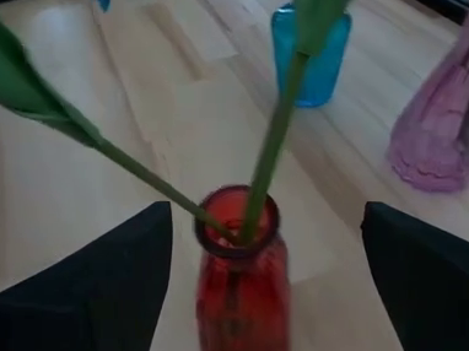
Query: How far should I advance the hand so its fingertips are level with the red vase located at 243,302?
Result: Roughly 0.057m ahead of the tips.
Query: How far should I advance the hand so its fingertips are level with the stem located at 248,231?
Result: Roughly 0.046m ahead of the tips.
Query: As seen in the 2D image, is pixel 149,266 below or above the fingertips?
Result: Pixel 149,266 appears below the fingertips in the 2D image.
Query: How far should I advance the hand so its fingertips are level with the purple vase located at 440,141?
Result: Roughly 0.164m ahead of the tips.
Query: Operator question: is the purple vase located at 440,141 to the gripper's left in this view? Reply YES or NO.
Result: NO
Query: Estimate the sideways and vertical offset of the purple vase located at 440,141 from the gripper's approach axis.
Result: Shift 0.132m to the right and 0.037m down.
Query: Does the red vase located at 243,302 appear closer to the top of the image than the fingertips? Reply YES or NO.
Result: NO.
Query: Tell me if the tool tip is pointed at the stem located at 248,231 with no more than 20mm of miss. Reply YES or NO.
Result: NO
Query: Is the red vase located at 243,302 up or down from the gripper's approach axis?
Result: Go down.
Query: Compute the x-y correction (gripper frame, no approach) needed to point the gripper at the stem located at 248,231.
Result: It's 0.005m to the left and 0.034m down in the gripper's frame.
